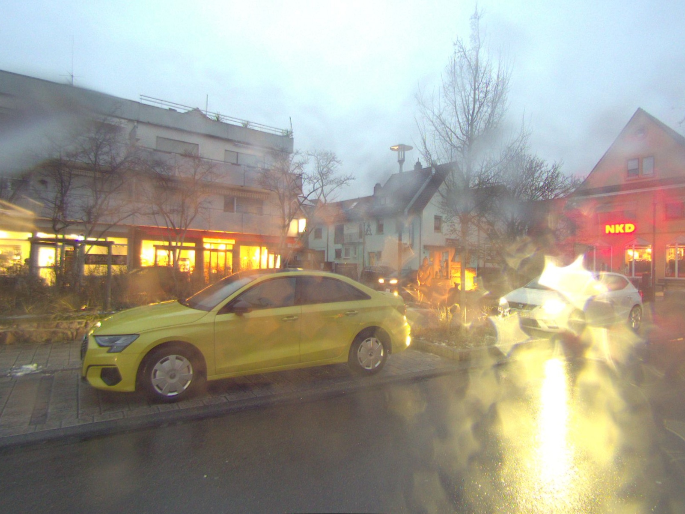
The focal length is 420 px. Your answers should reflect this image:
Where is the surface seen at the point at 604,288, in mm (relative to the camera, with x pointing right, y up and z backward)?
(6142, -710, -9964)

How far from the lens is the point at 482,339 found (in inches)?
313

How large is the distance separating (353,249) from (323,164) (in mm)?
32414

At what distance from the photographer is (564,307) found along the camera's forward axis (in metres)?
9.07

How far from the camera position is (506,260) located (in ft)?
72.3

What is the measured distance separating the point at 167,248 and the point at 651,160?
1359 inches

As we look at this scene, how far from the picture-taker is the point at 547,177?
17.8 meters

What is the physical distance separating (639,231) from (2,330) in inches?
1470

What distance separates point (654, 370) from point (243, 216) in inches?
1204

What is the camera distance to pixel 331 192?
11556 millimetres

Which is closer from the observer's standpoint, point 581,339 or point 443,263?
point 581,339

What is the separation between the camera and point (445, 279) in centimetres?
1583

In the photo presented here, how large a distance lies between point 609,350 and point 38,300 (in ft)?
40.8

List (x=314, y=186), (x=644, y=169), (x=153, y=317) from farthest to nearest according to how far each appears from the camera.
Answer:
(x=644, y=169) → (x=314, y=186) → (x=153, y=317)

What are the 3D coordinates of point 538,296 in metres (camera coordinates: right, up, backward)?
(4.32, -0.84, -9.33)

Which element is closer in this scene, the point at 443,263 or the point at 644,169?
the point at 443,263

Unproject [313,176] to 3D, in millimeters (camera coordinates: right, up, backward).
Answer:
(-813, 2165, -11838)

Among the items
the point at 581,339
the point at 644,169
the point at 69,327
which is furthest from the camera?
the point at 644,169

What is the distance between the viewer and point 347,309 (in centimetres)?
573

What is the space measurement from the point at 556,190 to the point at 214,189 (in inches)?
741

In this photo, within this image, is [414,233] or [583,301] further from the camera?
[414,233]

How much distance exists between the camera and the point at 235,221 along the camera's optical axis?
25685mm

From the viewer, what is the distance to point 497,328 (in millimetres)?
8644
